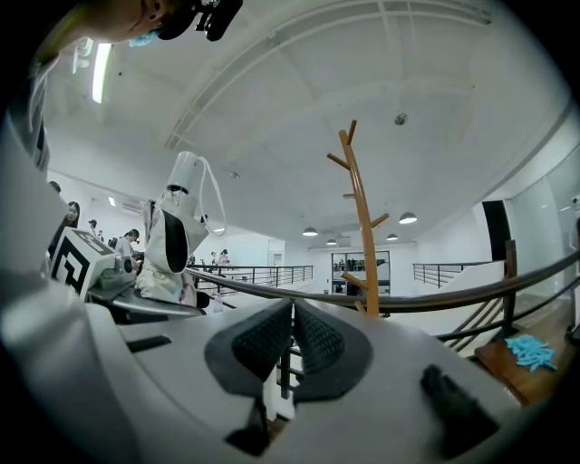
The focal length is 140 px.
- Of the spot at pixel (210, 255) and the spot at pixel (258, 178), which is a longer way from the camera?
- The spot at pixel (210, 255) is deeper.
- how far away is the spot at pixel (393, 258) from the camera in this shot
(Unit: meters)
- Close to 6.27 m.
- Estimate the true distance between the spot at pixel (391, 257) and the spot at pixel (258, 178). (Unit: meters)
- Estimated: 7.42 m.
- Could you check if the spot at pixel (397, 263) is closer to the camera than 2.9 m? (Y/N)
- N
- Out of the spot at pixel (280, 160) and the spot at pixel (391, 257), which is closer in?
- That would be the spot at pixel (280, 160).
